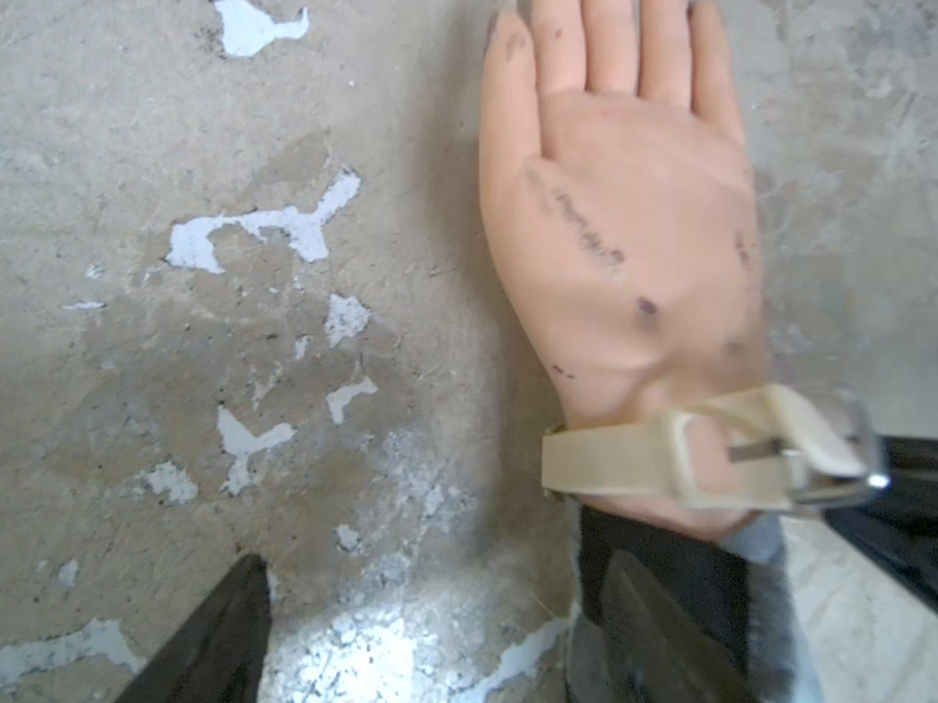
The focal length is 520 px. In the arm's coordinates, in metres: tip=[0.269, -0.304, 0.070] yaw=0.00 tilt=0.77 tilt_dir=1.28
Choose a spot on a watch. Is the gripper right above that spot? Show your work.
Watch: at (605, 461)
Spot straight below the gripper: (386, 530)
Error right in the picture ≈ 0.043 m
Error up in the picture ≈ 0.020 m
Picture right, in the arm's axes = (cos(yaw), sin(yaw)) = (cos(0.00), sin(0.00)) = (1.000, 0.000)
Picture up, in the arm's axes = (-sin(yaw), cos(yaw)) = (0.000, 1.000)
Move = error right × picture right + error up × picture up = 0.043 × (1.000, 0.000) + 0.020 × (0.000, 1.000) = (0.043, 0.020) m
Goal = tip + move = (0.269, -0.304) + (0.043, 0.020) = (0.312, -0.284) m
Distance to move = √(0.043² + 0.020²) = 0.047 m
Lined up (within 0.02 m)? 0.047 ≥ 0.02, so no
